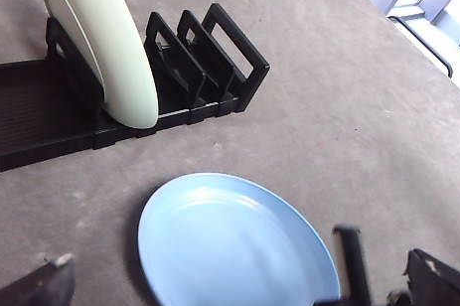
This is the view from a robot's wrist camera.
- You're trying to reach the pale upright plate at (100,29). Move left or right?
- Left
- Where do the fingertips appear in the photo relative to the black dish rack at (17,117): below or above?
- Below
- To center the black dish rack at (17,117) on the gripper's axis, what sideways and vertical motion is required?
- Left by 218 mm, then down by 46 mm
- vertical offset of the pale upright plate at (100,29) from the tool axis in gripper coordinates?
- Up by 43 mm
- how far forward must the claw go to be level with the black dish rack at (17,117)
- 318 mm
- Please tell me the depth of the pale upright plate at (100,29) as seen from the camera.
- 334 mm
